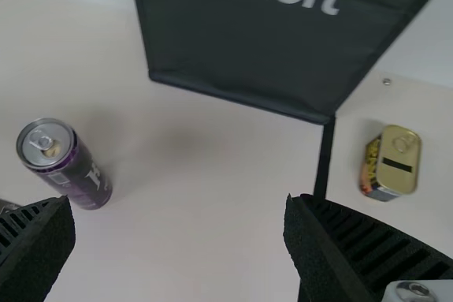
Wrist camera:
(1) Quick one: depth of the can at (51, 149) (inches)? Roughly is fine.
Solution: 11 inches.
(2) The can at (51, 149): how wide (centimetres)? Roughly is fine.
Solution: 5 centimetres.
